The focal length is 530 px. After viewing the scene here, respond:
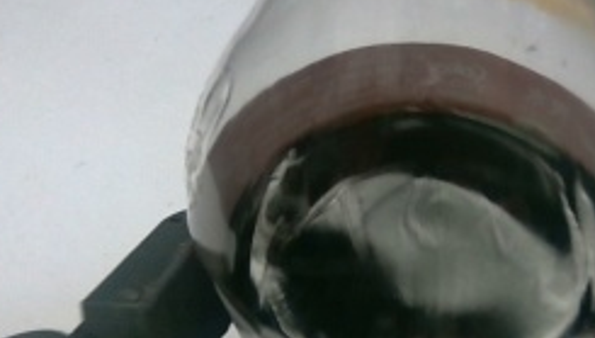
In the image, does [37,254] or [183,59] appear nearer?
[37,254]

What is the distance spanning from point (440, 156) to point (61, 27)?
0.957ft

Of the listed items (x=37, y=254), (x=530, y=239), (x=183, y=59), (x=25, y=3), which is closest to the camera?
(x=530, y=239)

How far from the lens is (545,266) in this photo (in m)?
0.06

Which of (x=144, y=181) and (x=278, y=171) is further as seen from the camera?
(x=144, y=181)

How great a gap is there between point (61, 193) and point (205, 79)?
82mm

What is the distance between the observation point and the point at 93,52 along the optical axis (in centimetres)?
28.7

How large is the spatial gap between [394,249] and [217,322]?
4.0 centimetres

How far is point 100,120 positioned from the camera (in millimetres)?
249

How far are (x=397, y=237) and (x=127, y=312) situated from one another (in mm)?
36

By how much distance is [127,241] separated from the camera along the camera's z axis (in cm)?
19.9

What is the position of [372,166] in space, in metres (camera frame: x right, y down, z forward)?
(0.009, 0.000, 0.064)

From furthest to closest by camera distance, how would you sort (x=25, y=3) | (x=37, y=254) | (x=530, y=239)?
(x=25, y=3), (x=37, y=254), (x=530, y=239)

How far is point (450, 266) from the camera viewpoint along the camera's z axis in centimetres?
5.9

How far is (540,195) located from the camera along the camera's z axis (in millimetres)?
60

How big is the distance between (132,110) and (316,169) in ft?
0.66

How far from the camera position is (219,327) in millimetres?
88

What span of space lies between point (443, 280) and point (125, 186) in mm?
180

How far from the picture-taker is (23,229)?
0.21 metres

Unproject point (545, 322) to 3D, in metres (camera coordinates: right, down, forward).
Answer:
(0.029, 0.018, 0.057)

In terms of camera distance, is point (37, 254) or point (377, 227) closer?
point (377, 227)

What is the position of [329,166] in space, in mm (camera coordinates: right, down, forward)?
(4, 0, 65)

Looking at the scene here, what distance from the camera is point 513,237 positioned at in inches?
2.34
